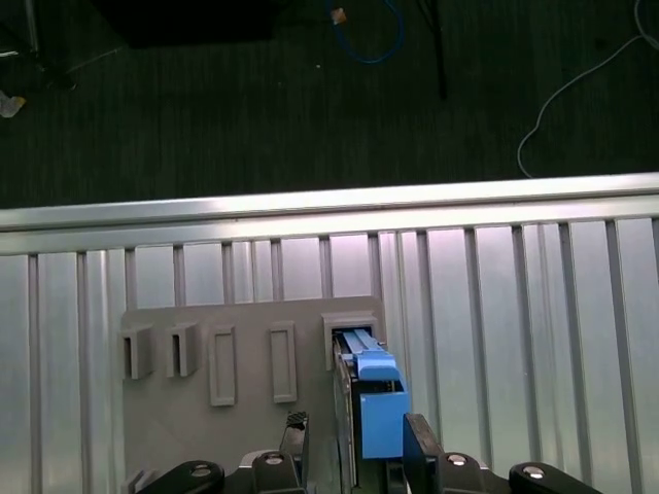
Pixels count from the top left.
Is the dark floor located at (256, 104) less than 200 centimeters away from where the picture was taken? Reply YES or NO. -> YES.
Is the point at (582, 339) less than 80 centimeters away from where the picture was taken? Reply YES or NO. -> YES.
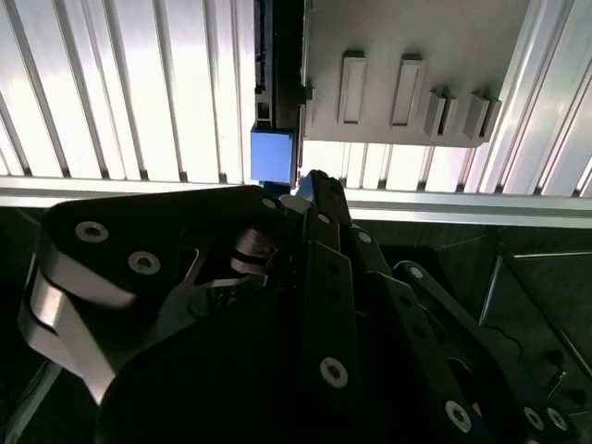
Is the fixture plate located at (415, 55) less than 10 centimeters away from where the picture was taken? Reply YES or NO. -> NO.
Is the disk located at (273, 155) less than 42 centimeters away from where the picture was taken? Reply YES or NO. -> YES.
